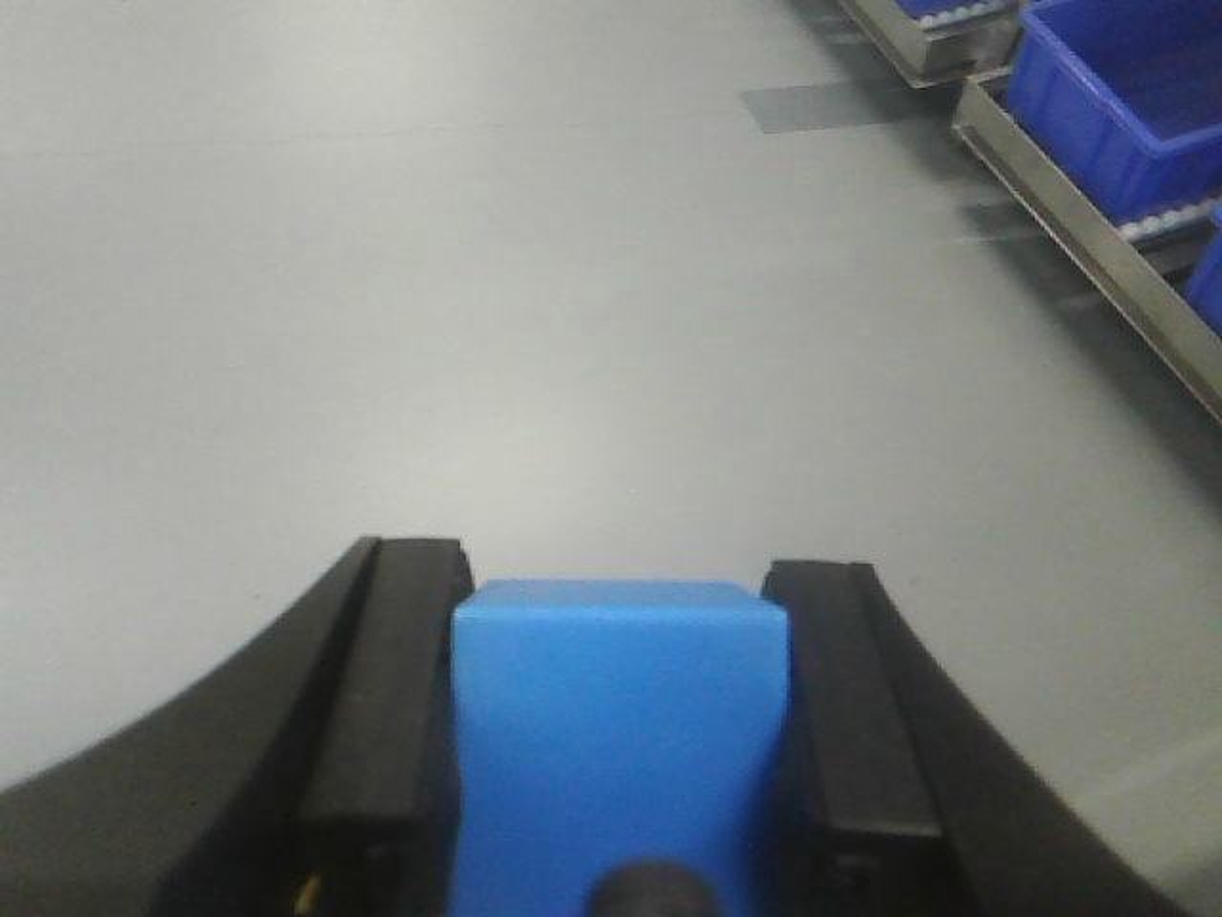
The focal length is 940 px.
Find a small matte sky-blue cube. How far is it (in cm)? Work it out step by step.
Location: (623, 734)
Endpoints: (619, 863), (622, 581)
Apparent size = √((622 − 619)² + (863 − 581)²) = 282 px
Physical size ≈ 3.0 cm
Distance = focal length × physical size ÷ apparent size = 940 × 3.0 ÷ 282 = 10.0 cm
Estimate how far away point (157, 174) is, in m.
1.634
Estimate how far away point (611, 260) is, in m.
1.502
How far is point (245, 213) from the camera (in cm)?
158.4
